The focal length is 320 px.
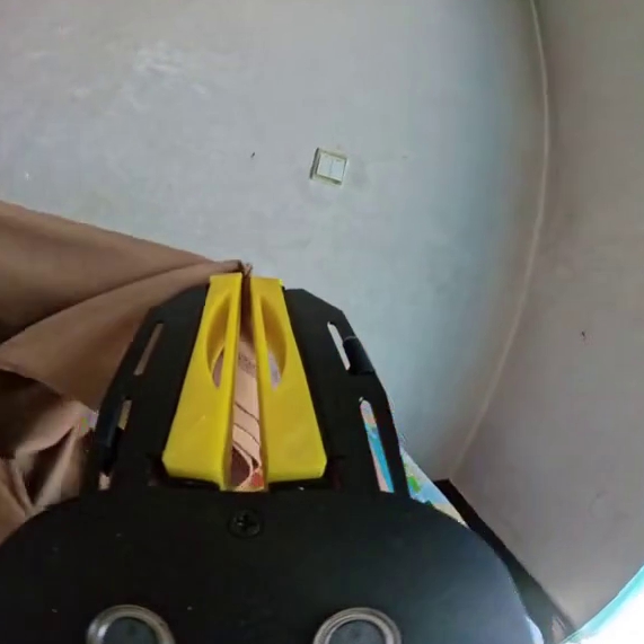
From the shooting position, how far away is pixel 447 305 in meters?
1.329

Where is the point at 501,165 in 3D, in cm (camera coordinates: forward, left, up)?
(123.5, -84.6, 65.5)

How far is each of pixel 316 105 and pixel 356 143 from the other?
19.3cm

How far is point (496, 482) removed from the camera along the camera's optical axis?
148.3 centimetres

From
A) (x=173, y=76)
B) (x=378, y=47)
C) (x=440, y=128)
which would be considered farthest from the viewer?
(x=440, y=128)

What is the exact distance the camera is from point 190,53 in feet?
2.404

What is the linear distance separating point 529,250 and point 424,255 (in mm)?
695

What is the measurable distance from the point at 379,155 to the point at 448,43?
683 mm

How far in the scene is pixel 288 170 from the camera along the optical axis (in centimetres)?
95.5

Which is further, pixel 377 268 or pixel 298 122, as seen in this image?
pixel 377 268

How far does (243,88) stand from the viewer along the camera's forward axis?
82.7 centimetres

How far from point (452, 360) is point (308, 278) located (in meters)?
0.817

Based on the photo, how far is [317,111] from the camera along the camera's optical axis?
3.038 feet

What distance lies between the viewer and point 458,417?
1.616 meters

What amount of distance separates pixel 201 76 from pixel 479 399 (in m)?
1.908

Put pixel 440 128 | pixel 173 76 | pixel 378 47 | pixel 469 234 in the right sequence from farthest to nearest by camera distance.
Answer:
pixel 469 234 → pixel 440 128 → pixel 378 47 → pixel 173 76

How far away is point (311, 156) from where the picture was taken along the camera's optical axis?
96.5 cm

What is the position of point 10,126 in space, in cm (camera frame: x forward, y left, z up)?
(58.1, 102.5, 64.7)

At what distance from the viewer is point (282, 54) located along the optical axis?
829mm

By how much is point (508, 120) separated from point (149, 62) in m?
1.529

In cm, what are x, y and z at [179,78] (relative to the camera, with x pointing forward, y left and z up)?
(75.1, 42.0, 77.9)

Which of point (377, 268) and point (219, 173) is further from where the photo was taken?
point (377, 268)
